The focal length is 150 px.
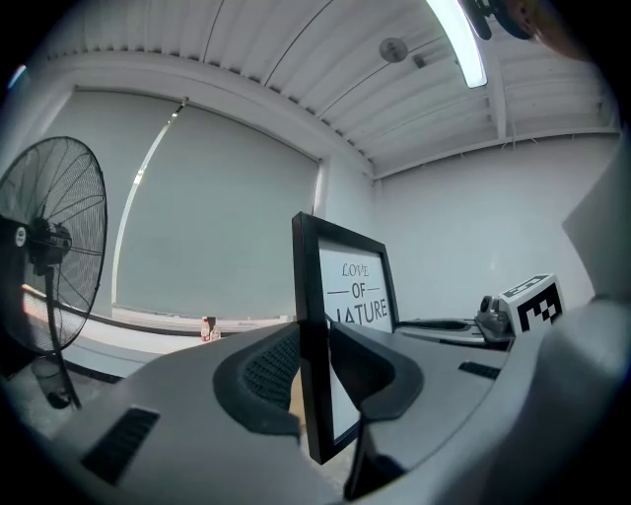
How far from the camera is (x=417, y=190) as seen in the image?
2.135 meters

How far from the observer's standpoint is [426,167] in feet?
6.665

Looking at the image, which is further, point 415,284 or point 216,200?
point 415,284

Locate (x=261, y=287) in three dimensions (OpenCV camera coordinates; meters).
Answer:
(-0.599, 0.400, 1.555)

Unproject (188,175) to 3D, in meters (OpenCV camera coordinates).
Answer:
(-1.239, -0.741, 1.089)

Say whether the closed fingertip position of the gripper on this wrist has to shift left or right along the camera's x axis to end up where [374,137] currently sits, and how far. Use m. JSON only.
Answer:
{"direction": "right", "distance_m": 0.898}

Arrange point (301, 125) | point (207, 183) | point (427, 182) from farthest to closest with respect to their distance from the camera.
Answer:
point (427, 182) > point (301, 125) > point (207, 183)

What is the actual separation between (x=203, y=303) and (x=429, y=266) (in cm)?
287.7

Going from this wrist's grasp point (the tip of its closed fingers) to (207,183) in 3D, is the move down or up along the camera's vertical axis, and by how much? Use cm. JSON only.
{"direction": "up", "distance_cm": 72.2}

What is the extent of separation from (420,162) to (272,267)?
279.2 cm

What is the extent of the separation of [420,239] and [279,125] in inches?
101.86

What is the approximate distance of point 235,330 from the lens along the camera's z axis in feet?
4.548

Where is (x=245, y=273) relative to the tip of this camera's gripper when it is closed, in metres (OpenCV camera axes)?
(-0.739, 0.182, 1.345)

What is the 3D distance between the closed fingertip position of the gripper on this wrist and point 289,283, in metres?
1.729

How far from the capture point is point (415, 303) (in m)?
1.974

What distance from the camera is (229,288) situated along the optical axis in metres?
1.340

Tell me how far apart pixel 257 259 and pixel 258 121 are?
1713mm

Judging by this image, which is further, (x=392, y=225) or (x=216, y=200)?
(x=392, y=225)

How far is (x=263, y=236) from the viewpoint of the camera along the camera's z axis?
5.222 feet

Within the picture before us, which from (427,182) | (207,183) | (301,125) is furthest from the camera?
(427,182)

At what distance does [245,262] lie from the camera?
145.4 centimetres

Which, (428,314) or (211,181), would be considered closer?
(211,181)

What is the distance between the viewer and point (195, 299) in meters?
1.133

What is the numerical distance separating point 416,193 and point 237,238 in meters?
2.734

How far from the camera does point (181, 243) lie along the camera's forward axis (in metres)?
1.081

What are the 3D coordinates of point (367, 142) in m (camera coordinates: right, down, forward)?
(0.826, -1.765, 2.032)

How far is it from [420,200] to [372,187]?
36.27 inches
